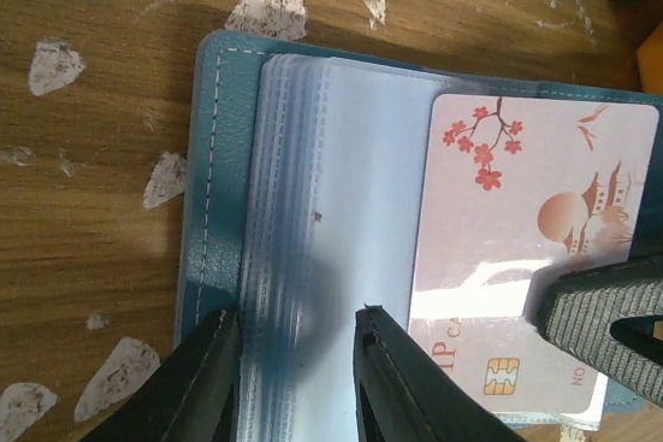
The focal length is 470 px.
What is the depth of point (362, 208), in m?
0.10
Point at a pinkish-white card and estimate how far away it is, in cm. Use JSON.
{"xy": [533, 182], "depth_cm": 11.2}
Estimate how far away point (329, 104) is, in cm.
8.9
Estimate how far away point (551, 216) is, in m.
0.12
